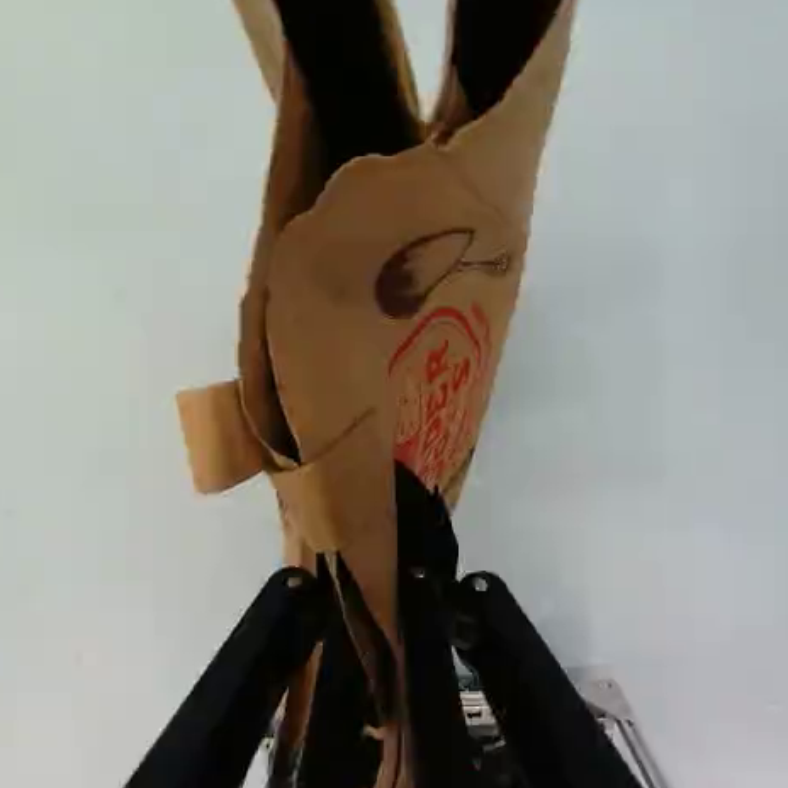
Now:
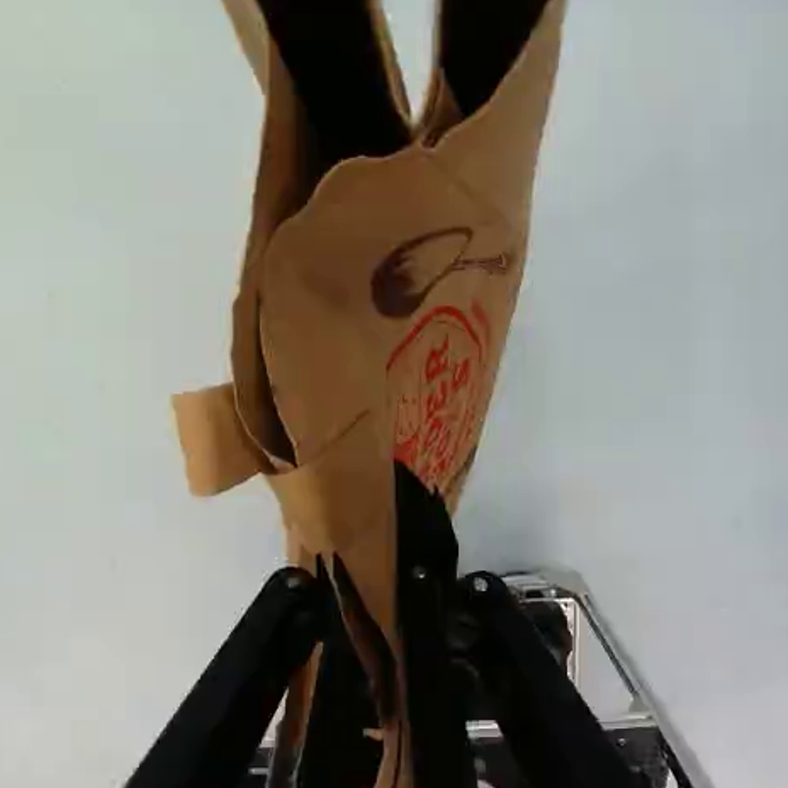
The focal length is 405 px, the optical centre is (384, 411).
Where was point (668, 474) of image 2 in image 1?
[721, 563]
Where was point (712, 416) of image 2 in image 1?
[775, 499]
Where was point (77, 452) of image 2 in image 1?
[30, 537]
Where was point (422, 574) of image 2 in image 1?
on the gripper
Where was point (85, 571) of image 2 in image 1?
[47, 664]
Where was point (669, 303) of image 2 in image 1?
[732, 370]
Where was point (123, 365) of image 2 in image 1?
[78, 442]
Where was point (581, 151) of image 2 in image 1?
[632, 192]
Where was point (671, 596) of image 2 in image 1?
[717, 694]
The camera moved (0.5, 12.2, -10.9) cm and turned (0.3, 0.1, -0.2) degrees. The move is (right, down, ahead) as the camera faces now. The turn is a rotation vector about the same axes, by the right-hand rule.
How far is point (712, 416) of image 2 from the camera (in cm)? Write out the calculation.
Same point in image 1: (775, 499)
Lens distortion: too large to triangulate
Depth by eye ≈ 67.8 cm
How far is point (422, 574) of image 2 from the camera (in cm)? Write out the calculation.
Same point in image 1: it moves with the camera, so can't triangulate
Depth by eye ≈ 12.8 cm
